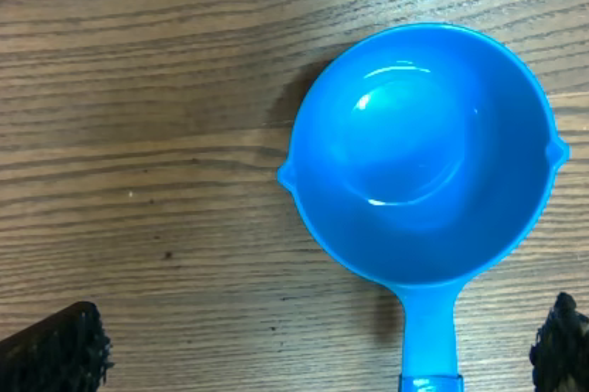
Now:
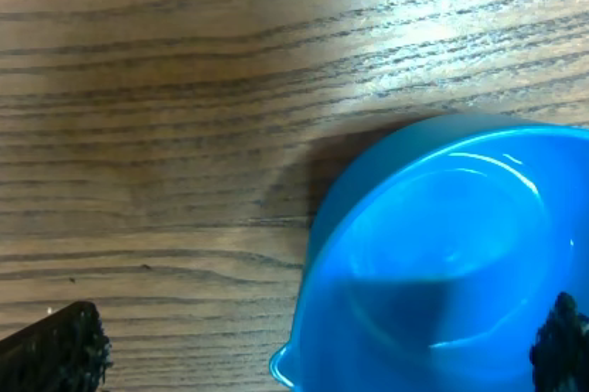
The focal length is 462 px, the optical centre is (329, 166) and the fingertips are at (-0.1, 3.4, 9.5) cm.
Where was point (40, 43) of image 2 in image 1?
[124, 9]
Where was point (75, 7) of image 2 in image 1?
out of view
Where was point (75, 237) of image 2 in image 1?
[148, 140]
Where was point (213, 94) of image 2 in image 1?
[236, 37]
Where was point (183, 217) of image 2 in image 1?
[219, 123]
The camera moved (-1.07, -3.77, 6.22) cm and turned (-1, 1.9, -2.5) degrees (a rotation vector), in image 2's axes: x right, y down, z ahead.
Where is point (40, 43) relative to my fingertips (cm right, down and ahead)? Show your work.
Match in image 1: (124, 9)
Lens distortion: small
Without the rotation = (124, 9) rotated by (1, -1.9, 2.5) degrees = (111, -12)
Shift in x = 111 - 40 = 71 px
Pixels from centre = 111 - 329 = -218 px
Depth = (focal length × move right - pixels from centre × move ahead) / shift = (462 × (-1.07) - (-218) × 6.22) / 71 = (-494.34 - (-1355.96)) / 71 = 861.62 / 71 = 12.1 cm
Right of the camera = (x - centre x) × depth / focal length = (40 - 329) × 12.1 / 462 = -7.6 cm
Down from the camera = (y - centre y) × depth / focal length = (43 - 166) × 12.1 / 462 = -3.2 cm
From the fingertips = (right, down, depth) - fingertips = (-7.6, -3.2, 12.1) - (-0.1, 3.4, 9.5) = (-7.5, -6.6, 2.6) cm
Between the fingers? no
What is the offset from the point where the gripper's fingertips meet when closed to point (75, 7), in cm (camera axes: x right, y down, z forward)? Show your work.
Match in image 1: out of view, so can't triangulate
Estimated depth ≈ 11.5 cm
Right of the camera = (x - centre x) × depth / focal length = (75 - 329) × 11.5 / 462 = -6.3 cm
Down from the camera = (y - centre y) × depth / focal length = (7 - 166) × 11.5 / 462 = -4.0 cm
From the fingertips = (right, down, depth) - fingertips = (-6.3, -4.0, 11.5) - (-0.1, 3.4, 9.5) = (-6.2, -7.4, 2.0) cm
Between the fingers? no
